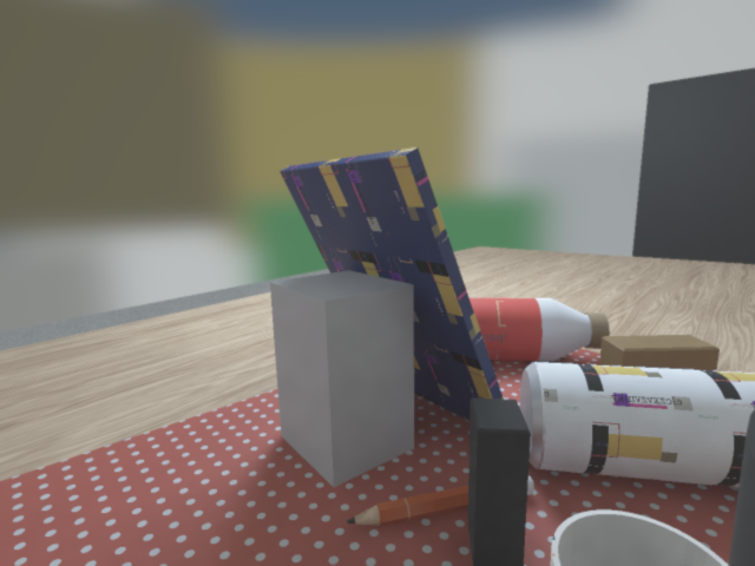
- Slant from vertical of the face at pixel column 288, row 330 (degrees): 0 degrees
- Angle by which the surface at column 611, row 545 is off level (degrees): 89 degrees
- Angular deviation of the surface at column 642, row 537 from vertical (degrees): 0 degrees
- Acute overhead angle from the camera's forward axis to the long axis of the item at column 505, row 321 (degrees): 82 degrees
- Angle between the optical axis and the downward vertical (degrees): 78 degrees
